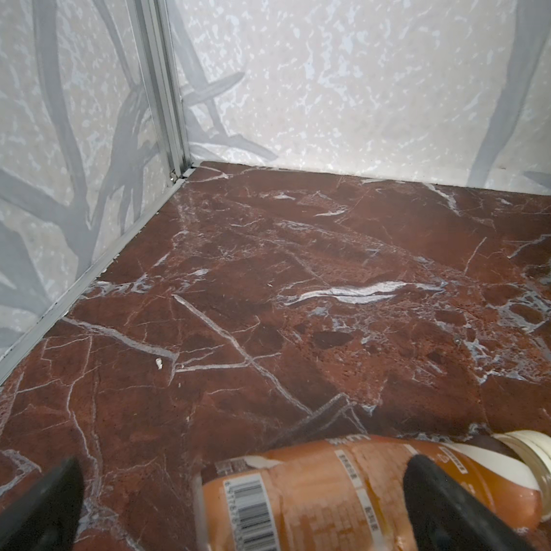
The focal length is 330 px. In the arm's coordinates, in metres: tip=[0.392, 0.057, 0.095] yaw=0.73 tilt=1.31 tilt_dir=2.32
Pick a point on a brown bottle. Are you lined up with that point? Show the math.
Brown bottle: at (299, 512)
Spot straight below the gripper: (246, 506)
Error right in the image ≈ 0.018 m
Error up in the image ≈ -0.001 m
Image right, in the arm's axes = (cos(yaw), sin(yaw)) = (cos(0.73), sin(0.73)) = (0.745, 0.667)
Image up, in the arm's axes = (-sin(yaw), cos(yaw)) = (-0.667, 0.745)
Move = error right × image right + error up × image up = 0.018 × (0.745, 0.667) + (-0.001) × (-0.667, 0.745) = (0.014, 0.011) m
Goal = tip + move = (0.392, 0.057) + (0.014, 0.011) = (0.406, 0.068) m
Distance to move = √(0.014² + 0.011²) = 0.018 m
Lined up (within 0.02 m)? 0.018 < 0.02, so yes
